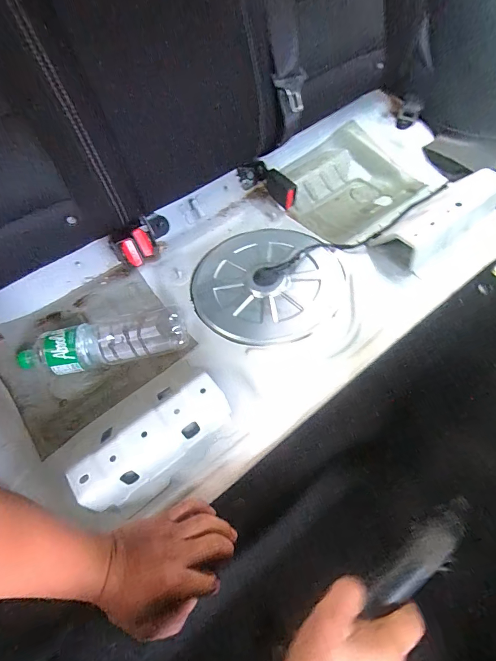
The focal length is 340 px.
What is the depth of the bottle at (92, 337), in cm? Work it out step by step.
Opposite edges: (17, 362), (184, 326)
Actual size: about 27.6 cm
Size in the image = sqrt((184 - 17)^2 + (362 - 326)^2) = 171 px
Depth = focal length * actual size / size in the image = 340 * 27.6 / 171 = 54.9 cm
